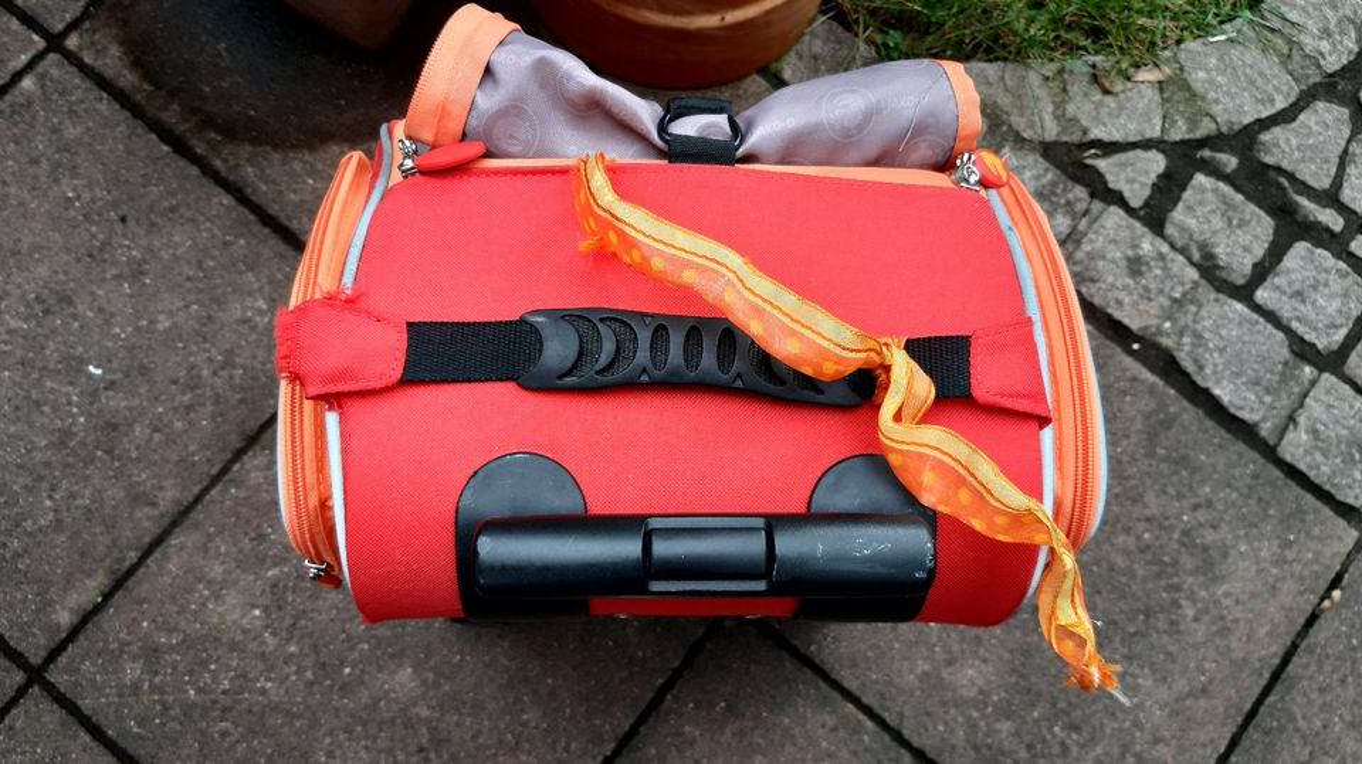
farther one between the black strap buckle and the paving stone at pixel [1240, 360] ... The paving stone
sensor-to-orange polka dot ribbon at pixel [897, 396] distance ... 492 millimetres
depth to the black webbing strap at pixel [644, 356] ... 510 millimetres
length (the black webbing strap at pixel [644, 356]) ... 217 millimetres
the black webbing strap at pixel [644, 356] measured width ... 27 millimetres
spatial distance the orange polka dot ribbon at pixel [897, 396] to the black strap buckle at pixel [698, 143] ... 146 millimetres
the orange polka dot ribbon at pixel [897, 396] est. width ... 29 millimetres
